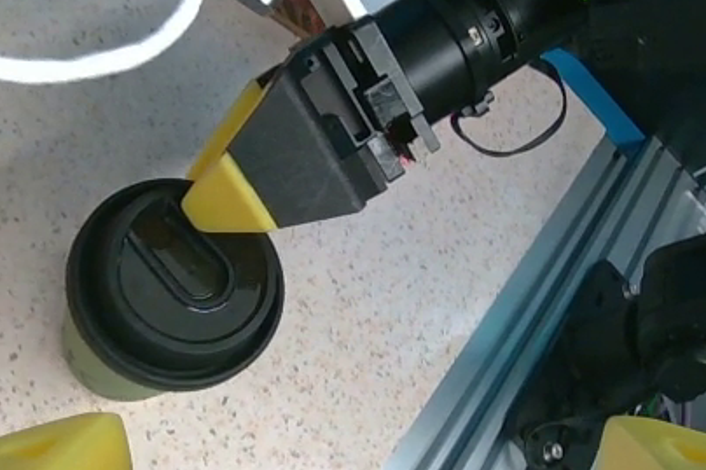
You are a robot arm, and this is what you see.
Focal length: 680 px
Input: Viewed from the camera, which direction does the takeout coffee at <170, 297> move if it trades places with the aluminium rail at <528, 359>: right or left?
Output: Right.
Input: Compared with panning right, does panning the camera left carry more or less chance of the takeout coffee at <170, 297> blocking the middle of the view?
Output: More.
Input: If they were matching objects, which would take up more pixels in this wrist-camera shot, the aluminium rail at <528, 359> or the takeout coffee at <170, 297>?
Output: The takeout coffee.
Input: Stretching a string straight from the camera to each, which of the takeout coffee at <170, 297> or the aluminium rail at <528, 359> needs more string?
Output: The aluminium rail.
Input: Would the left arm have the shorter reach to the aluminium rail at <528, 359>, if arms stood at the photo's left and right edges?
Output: No.
